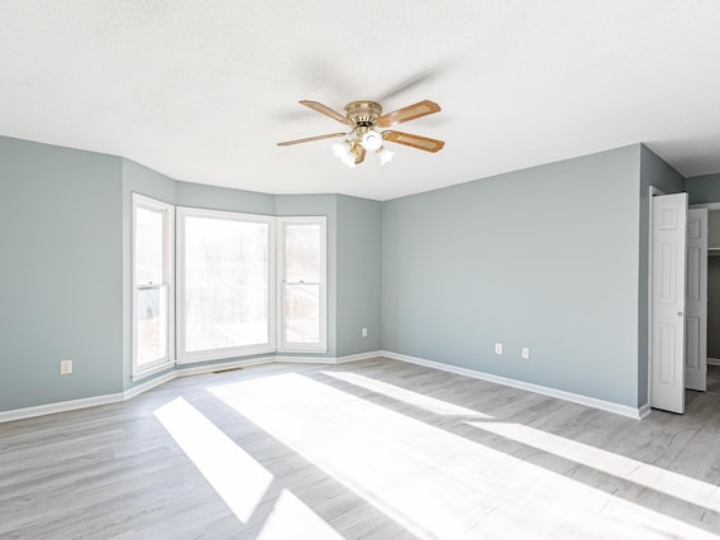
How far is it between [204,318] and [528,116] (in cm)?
438

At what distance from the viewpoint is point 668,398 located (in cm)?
376

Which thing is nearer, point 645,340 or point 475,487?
point 475,487

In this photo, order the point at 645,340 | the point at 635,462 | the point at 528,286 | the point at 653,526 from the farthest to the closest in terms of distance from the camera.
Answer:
the point at 528,286 → the point at 645,340 → the point at 635,462 → the point at 653,526

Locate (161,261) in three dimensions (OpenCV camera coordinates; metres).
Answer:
(-2.43, -0.11, 4.77)

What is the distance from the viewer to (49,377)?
361 cm

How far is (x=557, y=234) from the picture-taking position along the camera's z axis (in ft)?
13.8

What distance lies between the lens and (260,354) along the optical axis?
18.4ft

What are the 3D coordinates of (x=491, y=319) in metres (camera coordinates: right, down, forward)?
(1.60, 0.60, 4.80)

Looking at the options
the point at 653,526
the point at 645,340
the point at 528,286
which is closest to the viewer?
the point at 653,526

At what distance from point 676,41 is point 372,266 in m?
4.55

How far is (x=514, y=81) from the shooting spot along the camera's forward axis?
244 centimetres

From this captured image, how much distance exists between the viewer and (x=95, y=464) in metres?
2.67

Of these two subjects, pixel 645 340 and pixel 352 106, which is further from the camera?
pixel 645 340

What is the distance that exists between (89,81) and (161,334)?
3.12m

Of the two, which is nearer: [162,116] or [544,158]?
[162,116]

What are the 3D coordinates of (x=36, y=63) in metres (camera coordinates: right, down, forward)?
(-1.86, -1.18, 2.23)

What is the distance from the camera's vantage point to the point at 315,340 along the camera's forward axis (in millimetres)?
5794

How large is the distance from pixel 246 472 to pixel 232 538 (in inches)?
25.2

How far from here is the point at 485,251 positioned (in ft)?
16.0

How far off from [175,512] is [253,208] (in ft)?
13.5

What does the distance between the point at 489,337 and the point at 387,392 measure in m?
1.48

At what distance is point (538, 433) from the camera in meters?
3.23
